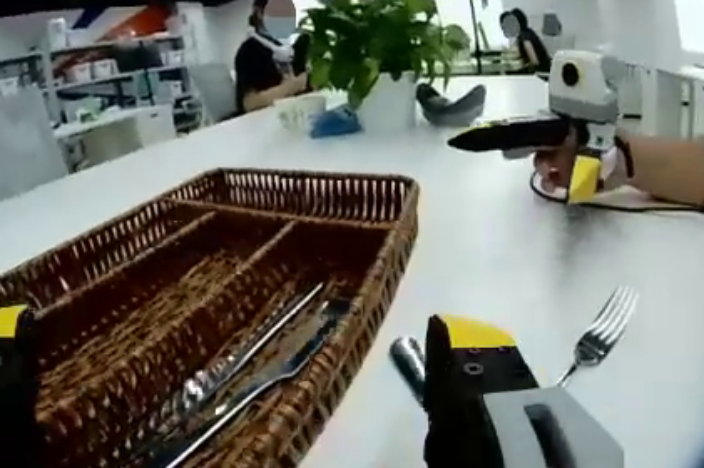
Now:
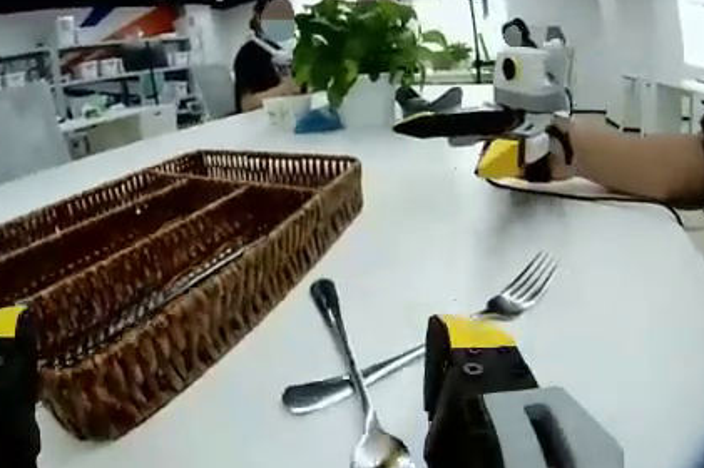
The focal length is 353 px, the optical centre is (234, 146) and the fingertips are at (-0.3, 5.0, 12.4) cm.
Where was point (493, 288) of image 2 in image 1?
[576, 322]
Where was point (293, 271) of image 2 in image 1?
[370, 334]
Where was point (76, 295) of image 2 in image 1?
[104, 397]
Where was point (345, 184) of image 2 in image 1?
[408, 214]
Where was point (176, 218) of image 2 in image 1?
[209, 265]
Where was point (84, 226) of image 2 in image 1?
[98, 283]
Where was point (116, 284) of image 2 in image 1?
[152, 374]
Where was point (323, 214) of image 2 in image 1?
[395, 257]
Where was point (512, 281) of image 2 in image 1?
[596, 315]
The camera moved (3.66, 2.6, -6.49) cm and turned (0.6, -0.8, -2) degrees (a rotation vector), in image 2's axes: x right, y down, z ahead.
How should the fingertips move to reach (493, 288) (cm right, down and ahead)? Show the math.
In image 1: (576, 322)
Lens distortion: too large to triangulate
Estimated depth ~ 18.1 cm
Right of the camera ~ 17.9 cm
Down from the camera ~ 9.8 cm
Offset = (right, down, depth) - fingertips = (17.9, 9.8, 18.1) - (-0.3, 5.0, 12.4) = (18.2, 4.8, 5.7) cm
Would closing now pinch that exact spot? no
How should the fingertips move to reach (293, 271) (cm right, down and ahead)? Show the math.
In image 1: (370, 334)
Lens distortion: too large to triangulate
Estimated depth ~ 24.3 cm
Right of the camera ~ 4.3 cm
Down from the camera ~ 9.1 cm
Offset = (right, down, depth) - fingertips = (4.3, 9.1, 24.3) - (-0.3, 5.0, 12.4) = (4.6, 4.1, 11.9) cm
Would closing now pinch that exact spot? no
